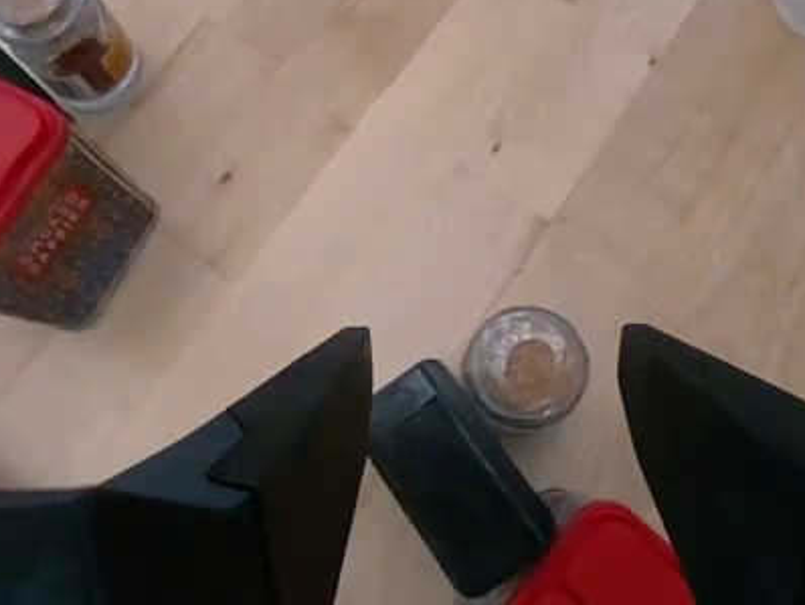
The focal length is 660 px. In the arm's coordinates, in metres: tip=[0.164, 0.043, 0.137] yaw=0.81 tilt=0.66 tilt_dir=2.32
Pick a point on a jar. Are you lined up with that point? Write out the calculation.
Jar: at (526, 369)
Spot straight below the gripper: (453, 398)
Gap right in the picture ≈ 0.026 m
Gap up in the picture ≈ 0.011 m
Picture right, in the arm's axes = (cos(yaw), sin(yaw)) = (cos(0.81), sin(0.81)) = (0.689, 0.724)
Picture up, in the arm's axes = (-sin(yaw), cos(yaw)) = (-0.724, 0.689)
Move = gap right × picture right + gap up × picture up = 0.026 × (0.689, 0.724) + 0.011 × (-0.724, 0.689) = (0.010, 0.026) m
Target = tip + move = (0.164, 0.043) + (0.010, 0.026) = (0.174, 0.069) m
Distance to move = √(0.010² + 0.026²) = 0.028 m
Lined up (within 0.02 m)? 0.028 ≥ 0.02, so no
